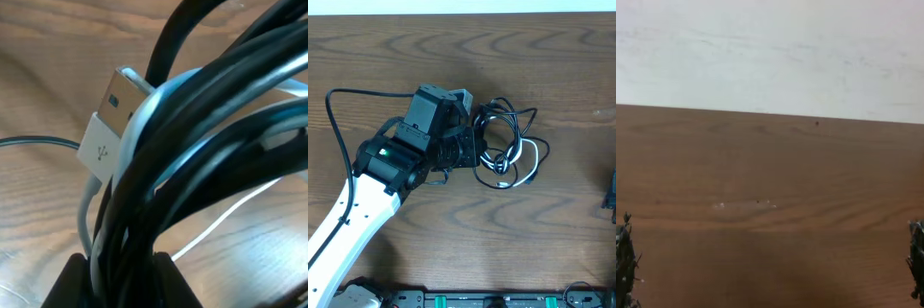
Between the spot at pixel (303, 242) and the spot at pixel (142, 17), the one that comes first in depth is the spot at pixel (142, 17).
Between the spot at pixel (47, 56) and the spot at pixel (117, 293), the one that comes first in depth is the spot at pixel (117, 293).
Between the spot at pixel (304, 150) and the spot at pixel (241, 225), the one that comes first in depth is the spot at pixel (304, 150).
